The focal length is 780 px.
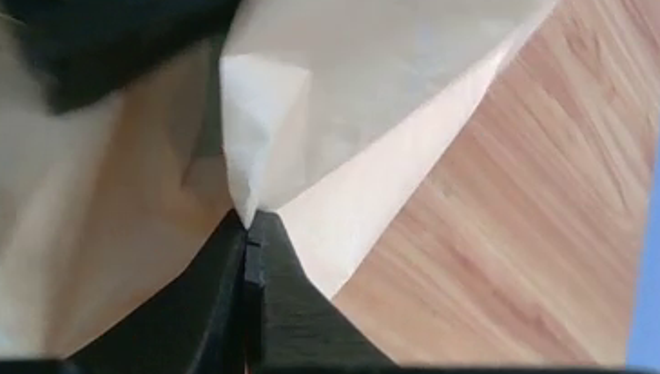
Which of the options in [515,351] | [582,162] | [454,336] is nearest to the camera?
[454,336]

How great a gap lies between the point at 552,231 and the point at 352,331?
38.2 centimetres

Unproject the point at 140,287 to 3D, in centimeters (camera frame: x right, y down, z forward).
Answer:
(-5.4, 2.8, 22.2)

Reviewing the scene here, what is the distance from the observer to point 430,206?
349 mm

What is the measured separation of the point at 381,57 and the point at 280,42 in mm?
21

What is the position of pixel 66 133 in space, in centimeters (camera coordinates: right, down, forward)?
(-6.9, -1.4, 20.0)

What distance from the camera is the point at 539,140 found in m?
0.437

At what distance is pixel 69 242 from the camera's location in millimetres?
203

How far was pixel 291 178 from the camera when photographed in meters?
0.147

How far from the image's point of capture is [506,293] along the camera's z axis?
41.0 cm

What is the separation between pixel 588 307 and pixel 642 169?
132 mm

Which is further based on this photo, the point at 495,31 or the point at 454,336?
the point at 454,336

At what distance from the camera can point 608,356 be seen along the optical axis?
0.529m

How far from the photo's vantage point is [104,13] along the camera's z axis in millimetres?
107

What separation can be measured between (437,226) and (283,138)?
0.727ft

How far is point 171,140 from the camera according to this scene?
0.742 feet

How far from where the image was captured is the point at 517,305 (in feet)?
1.381

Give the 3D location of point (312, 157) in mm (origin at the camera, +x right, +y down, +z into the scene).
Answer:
(-3, -6, 147)

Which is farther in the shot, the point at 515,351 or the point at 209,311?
the point at 515,351

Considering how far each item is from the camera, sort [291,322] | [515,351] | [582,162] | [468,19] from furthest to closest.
[582,162] → [515,351] → [468,19] → [291,322]

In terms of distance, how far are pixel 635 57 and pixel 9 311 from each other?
0.489 meters

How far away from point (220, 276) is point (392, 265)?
0.225m
